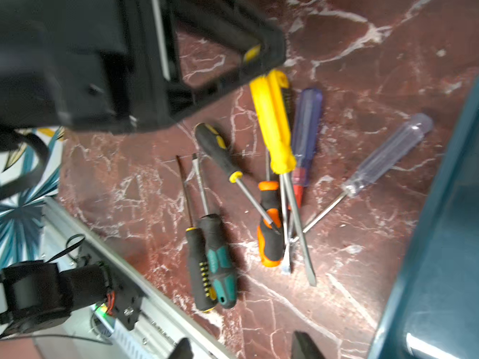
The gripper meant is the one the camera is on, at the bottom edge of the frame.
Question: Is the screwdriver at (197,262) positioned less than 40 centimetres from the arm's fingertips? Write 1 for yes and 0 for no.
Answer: 1

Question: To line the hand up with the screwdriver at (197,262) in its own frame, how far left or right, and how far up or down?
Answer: left 5.6 centimetres; down 9.5 centimetres

